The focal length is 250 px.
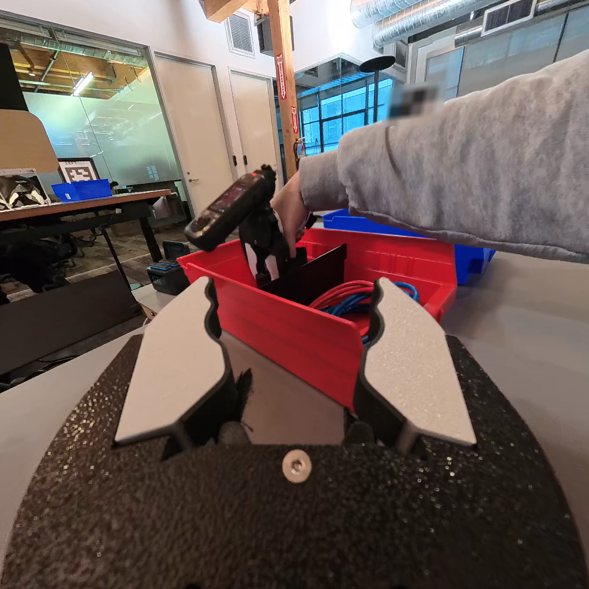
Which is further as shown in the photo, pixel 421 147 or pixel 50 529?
pixel 421 147

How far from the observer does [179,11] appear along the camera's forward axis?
126.00 inches

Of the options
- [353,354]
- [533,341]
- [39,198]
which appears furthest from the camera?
[39,198]

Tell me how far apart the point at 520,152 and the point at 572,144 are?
2.8cm

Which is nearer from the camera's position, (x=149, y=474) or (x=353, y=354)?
(x=149, y=474)

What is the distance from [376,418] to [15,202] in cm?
200.9

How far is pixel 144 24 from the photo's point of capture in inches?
116.50

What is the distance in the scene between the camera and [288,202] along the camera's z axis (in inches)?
12.70

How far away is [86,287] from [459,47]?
7.196m

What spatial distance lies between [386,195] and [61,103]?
158.83 inches

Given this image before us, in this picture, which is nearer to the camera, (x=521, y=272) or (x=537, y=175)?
(x=537, y=175)

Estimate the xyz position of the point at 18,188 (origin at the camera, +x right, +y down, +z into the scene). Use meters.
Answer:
(-1.442, -0.553, 1.293)

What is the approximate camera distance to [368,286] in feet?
1.040

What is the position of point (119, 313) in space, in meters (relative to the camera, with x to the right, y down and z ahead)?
(-0.318, 0.035, 0.449)

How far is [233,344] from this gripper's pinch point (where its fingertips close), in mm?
210

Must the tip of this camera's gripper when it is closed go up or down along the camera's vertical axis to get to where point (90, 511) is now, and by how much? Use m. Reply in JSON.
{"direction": "down", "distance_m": 0.050}

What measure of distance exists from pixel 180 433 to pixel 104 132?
4197 millimetres

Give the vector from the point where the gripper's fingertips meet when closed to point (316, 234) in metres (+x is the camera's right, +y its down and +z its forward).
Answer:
(0.037, -0.092, 0.274)

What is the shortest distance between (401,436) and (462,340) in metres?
0.278

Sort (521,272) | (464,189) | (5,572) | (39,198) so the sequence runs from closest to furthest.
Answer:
(5,572) < (464,189) < (521,272) < (39,198)

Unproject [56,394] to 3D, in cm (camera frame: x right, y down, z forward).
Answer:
(-26.2, 11.1, 27.3)

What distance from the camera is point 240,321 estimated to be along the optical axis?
0.287m

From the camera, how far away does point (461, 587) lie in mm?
37

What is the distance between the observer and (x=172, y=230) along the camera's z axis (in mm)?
4548

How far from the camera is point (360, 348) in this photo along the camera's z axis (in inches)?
6.63

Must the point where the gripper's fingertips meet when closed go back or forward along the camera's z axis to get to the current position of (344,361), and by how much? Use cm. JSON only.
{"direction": "forward", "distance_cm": 4.5}

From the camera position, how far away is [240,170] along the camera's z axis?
4416 mm
